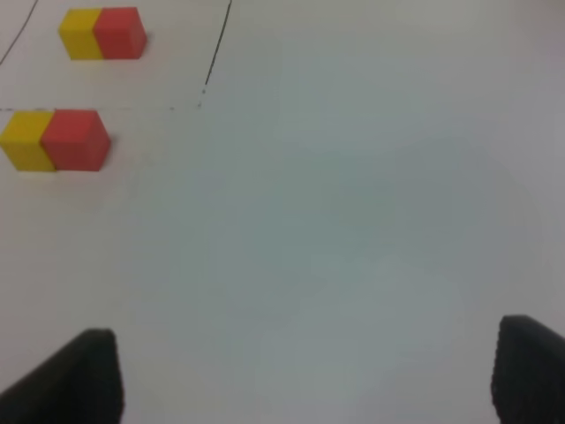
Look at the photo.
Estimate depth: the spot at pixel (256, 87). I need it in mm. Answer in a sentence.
The distance between the lens and the spot at pixel (256, 87) is 555 mm.
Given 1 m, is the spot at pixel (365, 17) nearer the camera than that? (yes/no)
yes
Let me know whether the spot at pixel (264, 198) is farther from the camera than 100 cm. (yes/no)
no
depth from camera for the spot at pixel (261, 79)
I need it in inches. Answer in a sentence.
The range from the camera to the spot at pixel (261, 79) is 22.2 in.
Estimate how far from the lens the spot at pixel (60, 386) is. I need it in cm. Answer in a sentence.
The spot at pixel (60, 386) lies at roughly 9.2 cm from the camera.
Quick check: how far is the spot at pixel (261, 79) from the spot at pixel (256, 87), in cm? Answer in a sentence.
The real-world distance between the spot at pixel (261, 79) and the spot at pixel (256, 87) is approximately 1.4 cm.
